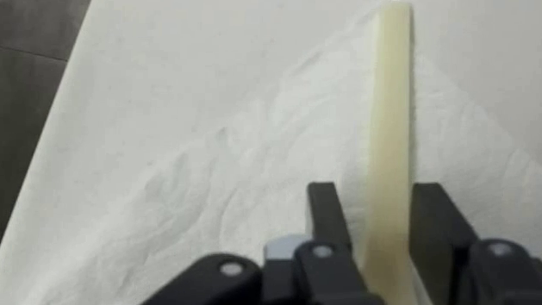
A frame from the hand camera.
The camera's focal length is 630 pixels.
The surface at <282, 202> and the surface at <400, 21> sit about 73 millimeters from each other.
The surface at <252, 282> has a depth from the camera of 117 millimeters.
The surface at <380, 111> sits 196 millimeters from the camera.
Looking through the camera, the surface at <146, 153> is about 191 millimeters away.
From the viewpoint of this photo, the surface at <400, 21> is 208 millimeters away.
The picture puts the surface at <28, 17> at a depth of 1067 millimeters.
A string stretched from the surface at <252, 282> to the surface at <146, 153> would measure 85 millimeters.
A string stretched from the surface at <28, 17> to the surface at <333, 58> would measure 986 millimeters.
